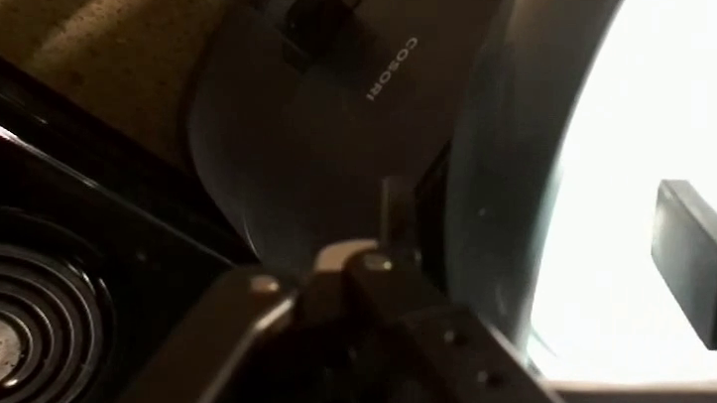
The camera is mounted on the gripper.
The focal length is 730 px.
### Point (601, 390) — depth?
9.5 cm.

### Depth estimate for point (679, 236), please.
14.9 cm.

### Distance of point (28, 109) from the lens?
43.3 cm.

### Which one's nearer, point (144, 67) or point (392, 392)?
Point (392, 392).

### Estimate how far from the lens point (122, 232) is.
47.6 cm.

